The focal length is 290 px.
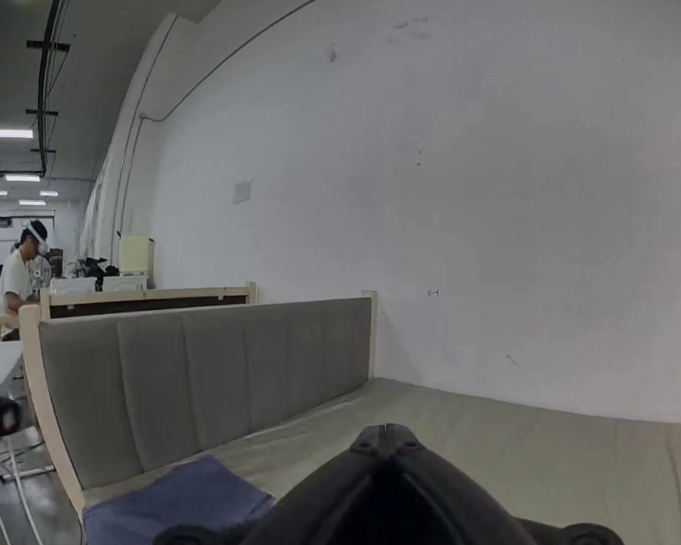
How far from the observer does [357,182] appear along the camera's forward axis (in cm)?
136.2

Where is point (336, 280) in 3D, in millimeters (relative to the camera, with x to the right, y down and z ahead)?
(-20, 37, 1414)

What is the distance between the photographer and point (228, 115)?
2.18 m

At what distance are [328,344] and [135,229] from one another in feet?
13.52

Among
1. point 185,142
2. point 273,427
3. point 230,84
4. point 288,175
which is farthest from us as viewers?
point 185,142

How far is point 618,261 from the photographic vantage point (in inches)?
26.86

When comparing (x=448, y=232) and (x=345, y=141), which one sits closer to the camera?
(x=448, y=232)

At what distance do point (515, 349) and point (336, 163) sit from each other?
3.904 feet

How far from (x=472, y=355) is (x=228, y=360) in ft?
2.80

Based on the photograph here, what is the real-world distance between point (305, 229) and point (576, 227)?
4.103ft

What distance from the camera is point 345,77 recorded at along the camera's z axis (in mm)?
1450

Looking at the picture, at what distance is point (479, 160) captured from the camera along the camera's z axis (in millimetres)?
1013

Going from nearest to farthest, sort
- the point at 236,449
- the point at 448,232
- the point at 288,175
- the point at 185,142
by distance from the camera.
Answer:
1. the point at 236,449
2. the point at 448,232
3. the point at 288,175
4. the point at 185,142

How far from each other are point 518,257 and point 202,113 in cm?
304.9

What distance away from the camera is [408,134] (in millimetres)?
1209

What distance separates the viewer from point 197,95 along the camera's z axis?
8.955 ft

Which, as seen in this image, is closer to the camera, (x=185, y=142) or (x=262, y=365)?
(x=262, y=365)

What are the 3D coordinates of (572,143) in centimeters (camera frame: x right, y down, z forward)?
(82.0, -51.2, 78.2)

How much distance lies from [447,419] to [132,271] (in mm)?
3574

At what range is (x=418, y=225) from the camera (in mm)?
1166

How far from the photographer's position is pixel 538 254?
86.9cm

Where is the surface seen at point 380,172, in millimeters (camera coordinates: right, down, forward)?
(171, -460, 1289)

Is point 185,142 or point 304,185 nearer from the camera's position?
point 304,185
